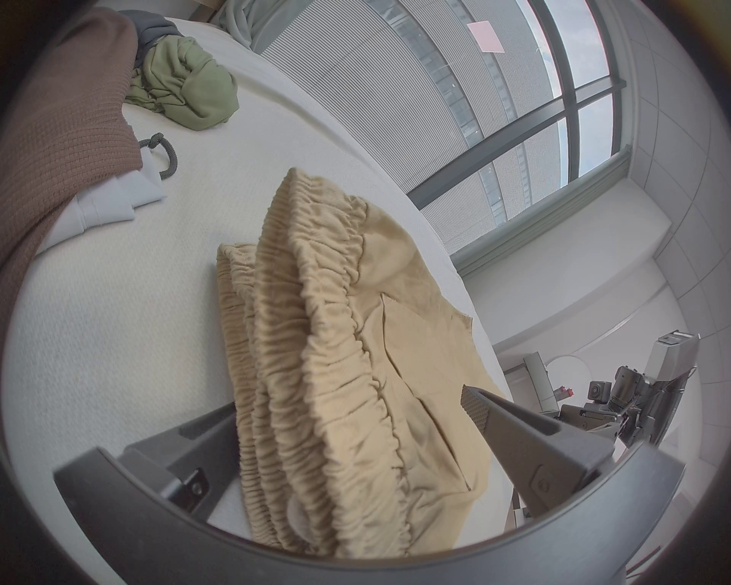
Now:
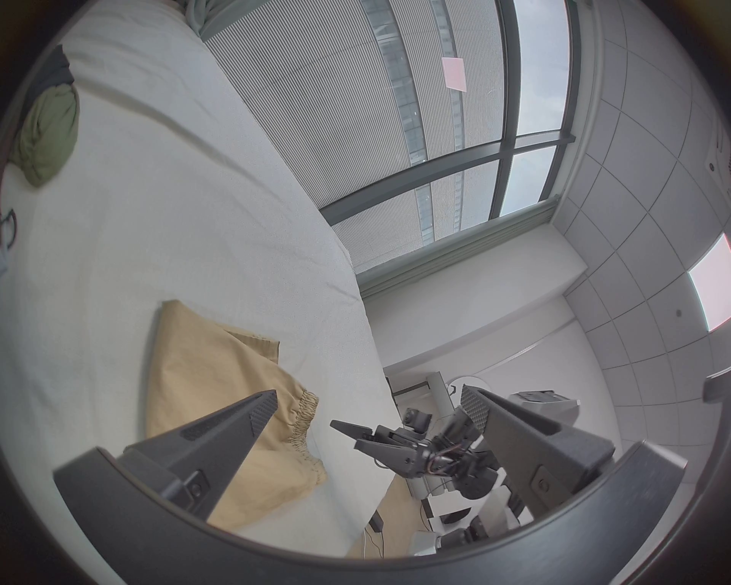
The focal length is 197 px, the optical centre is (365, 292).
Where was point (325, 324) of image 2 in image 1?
[456, 298]
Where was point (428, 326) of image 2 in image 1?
[523, 303]
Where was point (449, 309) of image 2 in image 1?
[544, 284]
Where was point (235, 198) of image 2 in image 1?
[370, 182]
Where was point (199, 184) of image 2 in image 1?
[346, 167]
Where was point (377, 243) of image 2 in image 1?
[463, 223]
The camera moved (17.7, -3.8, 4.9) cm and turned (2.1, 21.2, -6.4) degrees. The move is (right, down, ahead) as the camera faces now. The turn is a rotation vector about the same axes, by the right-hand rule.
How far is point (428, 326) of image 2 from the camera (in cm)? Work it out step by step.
In image 1: (523, 303)
Lens distortion: too large to triangulate
Depth: about 195.2 cm
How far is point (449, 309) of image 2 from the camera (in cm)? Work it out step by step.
In image 1: (544, 284)
Lens distortion: too large to triangulate
Depth: about 194.2 cm
